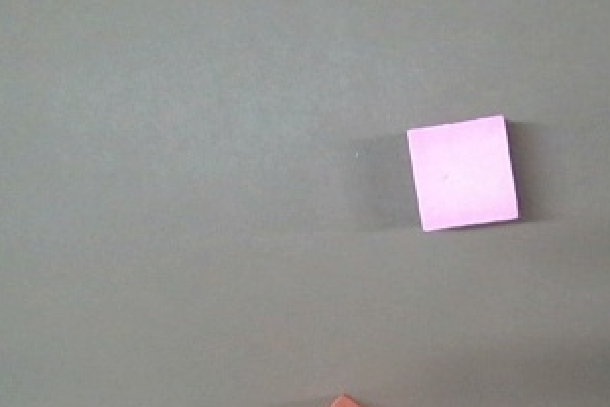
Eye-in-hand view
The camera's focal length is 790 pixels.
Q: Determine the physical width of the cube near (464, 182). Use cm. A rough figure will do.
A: 6 cm
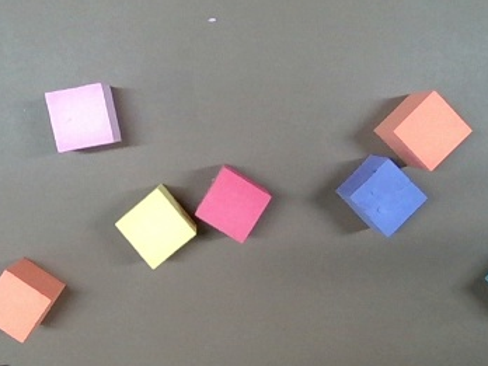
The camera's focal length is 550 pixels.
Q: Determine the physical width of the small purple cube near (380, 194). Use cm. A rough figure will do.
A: 7 cm
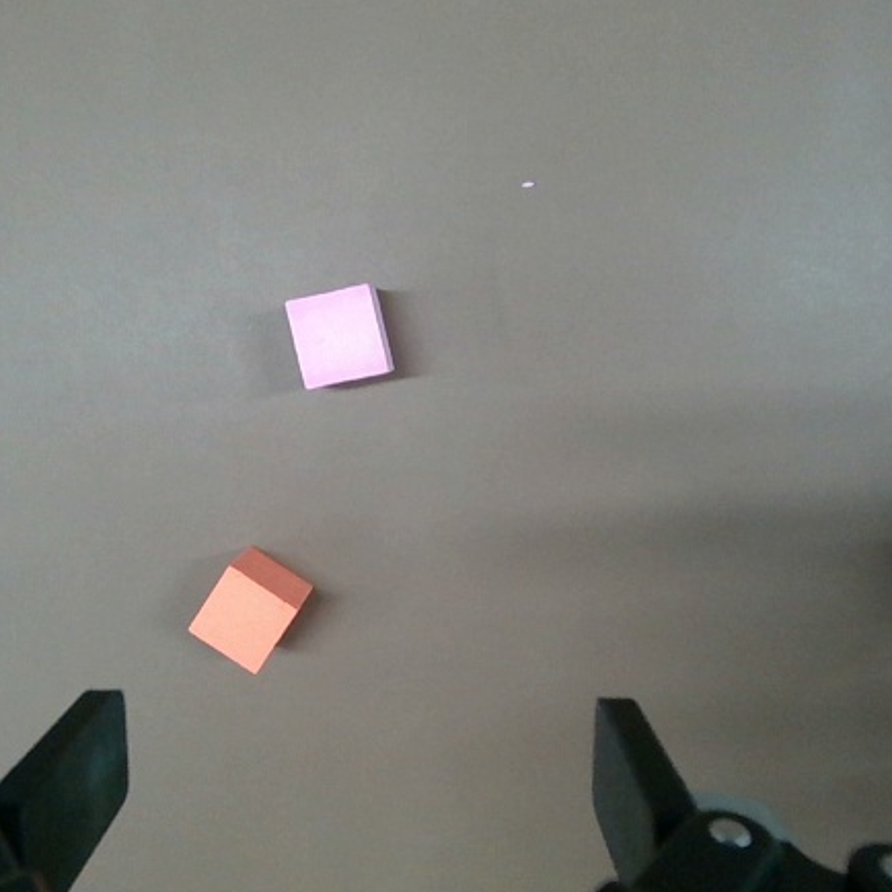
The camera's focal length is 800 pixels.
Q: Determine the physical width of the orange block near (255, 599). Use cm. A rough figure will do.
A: 6 cm
